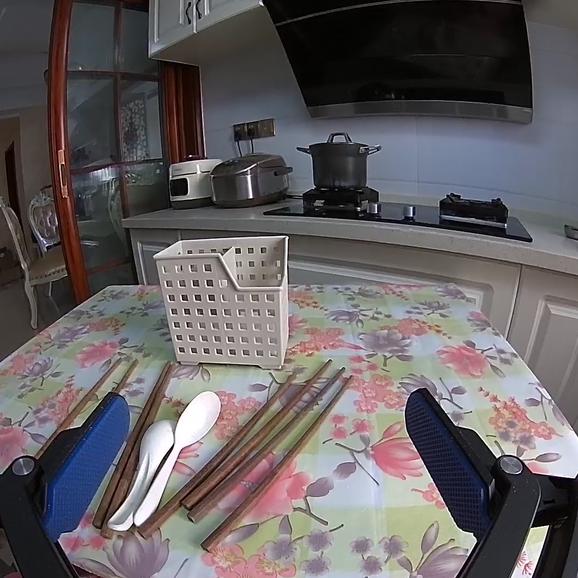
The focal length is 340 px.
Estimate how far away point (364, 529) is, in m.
0.201
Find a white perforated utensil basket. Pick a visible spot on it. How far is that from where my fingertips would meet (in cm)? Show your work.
Where the fingertips would meet: at (270, 395), depth ≈ 12.9 cm
White perforated utensil basket: at (225, 290), depth ≈ 37.8 cm
Ahead = object depth - fingertip depth = 37.8 - 12.9 = 24.9 cm
Right of the fingertips ≈ -4.9 cm
Down from the fingertips ≈ -5.1 cm
Distance = √(ahead² + right² + down²) = √(24.9² + (-4.9)² + (-5.1)²) = 25.9 cm
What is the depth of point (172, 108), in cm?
162.4
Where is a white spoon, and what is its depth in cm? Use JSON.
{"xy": [158, 437], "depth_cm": 28.5}
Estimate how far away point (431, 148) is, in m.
1.110
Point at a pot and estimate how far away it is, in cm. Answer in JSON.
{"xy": [336, 162], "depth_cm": 101.5}
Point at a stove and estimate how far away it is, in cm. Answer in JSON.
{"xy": [457, 213], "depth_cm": 85.1}
